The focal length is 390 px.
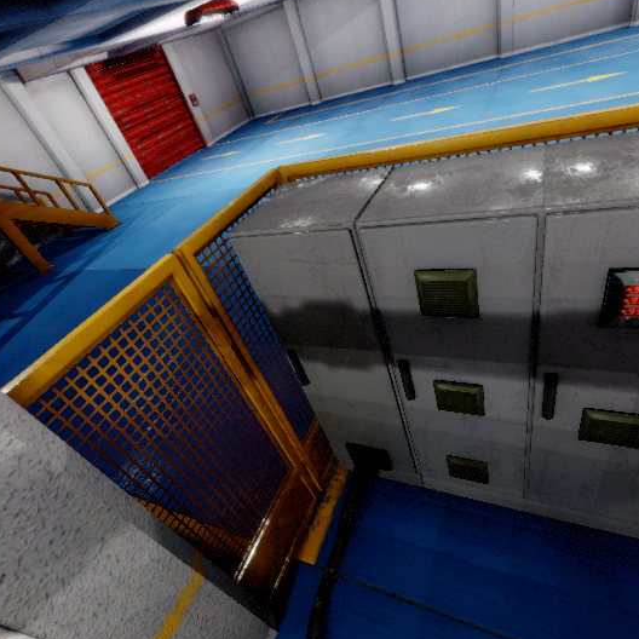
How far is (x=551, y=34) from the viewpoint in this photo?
1343 centimetres

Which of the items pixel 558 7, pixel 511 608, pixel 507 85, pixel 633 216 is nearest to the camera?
pixel 633 216

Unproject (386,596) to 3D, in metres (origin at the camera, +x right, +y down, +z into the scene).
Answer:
(0.44, 1.78, 2.40)

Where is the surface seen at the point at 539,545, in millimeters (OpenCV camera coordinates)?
(1405, 1443, 2348)

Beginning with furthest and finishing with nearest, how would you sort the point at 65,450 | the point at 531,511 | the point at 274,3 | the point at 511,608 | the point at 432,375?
the point at 274,3 > the point at 531,511 > the point at 511,608 > the point at 432,375 > the point at 65,450

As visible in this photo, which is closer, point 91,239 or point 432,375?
point 432,375

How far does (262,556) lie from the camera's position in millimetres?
2476

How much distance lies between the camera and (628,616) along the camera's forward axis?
197 centimetres

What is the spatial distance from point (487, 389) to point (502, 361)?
221mm

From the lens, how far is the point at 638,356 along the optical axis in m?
1.43

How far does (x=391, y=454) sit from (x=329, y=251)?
1646 mm

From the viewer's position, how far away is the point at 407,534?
265 cm

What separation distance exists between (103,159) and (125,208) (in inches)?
93.0

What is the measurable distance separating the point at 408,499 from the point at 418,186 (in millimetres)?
2259

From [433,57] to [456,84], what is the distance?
3.27 meters

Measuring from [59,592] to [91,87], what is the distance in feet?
52.9

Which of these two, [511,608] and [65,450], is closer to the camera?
[65,450]

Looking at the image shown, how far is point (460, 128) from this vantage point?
9.37m

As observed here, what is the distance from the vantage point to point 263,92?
63.4ft

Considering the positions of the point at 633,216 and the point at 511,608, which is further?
the point at 511,608

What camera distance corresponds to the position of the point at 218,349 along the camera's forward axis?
209 cm

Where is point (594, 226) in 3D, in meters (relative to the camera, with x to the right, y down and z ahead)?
(0.89, -0.30, 1.22)

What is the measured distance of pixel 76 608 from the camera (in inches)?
53.5
